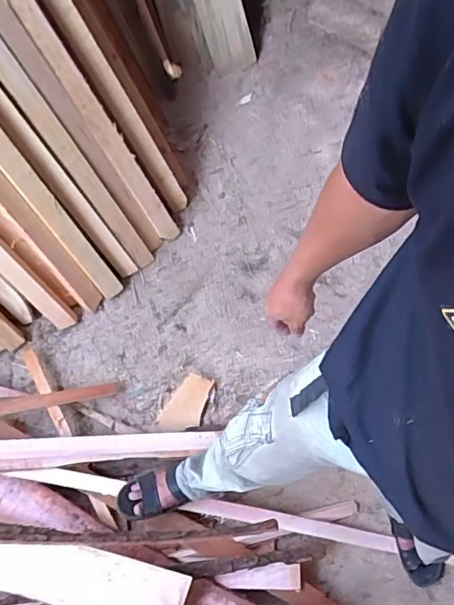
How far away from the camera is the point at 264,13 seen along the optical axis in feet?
5.821

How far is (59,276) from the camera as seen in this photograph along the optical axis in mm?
1402

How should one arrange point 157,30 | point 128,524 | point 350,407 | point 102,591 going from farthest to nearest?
point 157,30
point 128,524
point 102,591
point 350,407

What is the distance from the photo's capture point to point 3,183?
1.280 metres

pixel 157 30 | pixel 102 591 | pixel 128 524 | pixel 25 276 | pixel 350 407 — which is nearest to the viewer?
pixel 350 407

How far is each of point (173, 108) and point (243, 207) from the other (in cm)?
37.4

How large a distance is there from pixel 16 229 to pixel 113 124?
13.73 inches

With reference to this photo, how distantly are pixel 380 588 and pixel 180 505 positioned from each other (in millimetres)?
523

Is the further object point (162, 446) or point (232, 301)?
point (232, 301)

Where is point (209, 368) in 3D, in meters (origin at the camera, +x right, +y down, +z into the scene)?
(-0.045, 0.181, 1.419)

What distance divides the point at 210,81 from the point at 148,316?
79.7cm

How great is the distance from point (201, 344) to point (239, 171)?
1.914 feet

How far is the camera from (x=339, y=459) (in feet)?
2.078

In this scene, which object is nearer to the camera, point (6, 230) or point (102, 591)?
point (102, 591)

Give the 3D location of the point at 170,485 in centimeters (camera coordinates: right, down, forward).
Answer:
(-12.5, 41.4, 116.9)

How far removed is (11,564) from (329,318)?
3.164 ft

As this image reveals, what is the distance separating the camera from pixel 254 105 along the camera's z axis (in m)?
1.764

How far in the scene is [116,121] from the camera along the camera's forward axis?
1388 mm

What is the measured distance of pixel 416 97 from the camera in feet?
0.779

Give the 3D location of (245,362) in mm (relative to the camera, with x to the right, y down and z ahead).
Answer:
(53, 167, 1421)

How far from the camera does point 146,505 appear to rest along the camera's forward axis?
3.951 feet

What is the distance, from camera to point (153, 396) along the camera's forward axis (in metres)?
1.389
